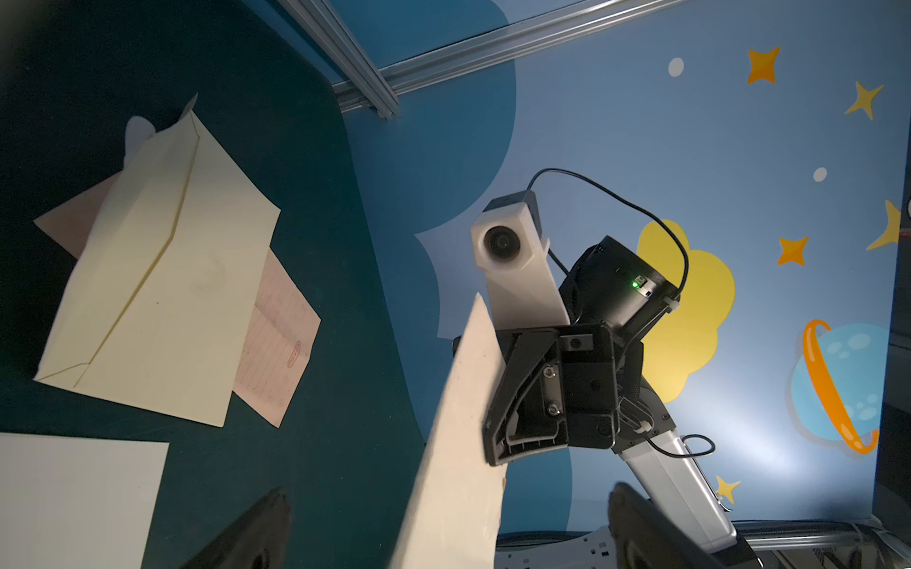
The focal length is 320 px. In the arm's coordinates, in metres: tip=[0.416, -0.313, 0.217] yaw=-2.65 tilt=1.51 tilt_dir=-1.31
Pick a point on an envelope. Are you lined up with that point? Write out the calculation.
Envelope: at (162, 276)
Spot straight below the gripper: left of the image
Gap right in the image ~ -0.026 m (measured parallel to the ground, though from here the point appears right of the landing spot)
Gap up in the image ~ 0.141 m
Image right, in the arm's axes = (cos(yaw), sin(yaw)) = (cos(-2.65), sin(-2.65)) = (-0.882, -0.472)
Image up, in the arm's axes = (-sin(yaw), cos(yaw)) = (0.472, -0.882)
Move = gap right * image right + gap up * image up = -0.026 * (-0.882, -0.472) + 0.141 * (0.472, -0.882) = (0.089, -0.112) m
Goal = tip + move = (0.416, -0.313) + (0.089, -0.112) = (0.505, -0.425) m
Length of the move = sqrt(0.089**2 + (-0.112)**2) = 0.143 m
Lined up (within 0.02 m)? 0.143 >= 0.02, so no
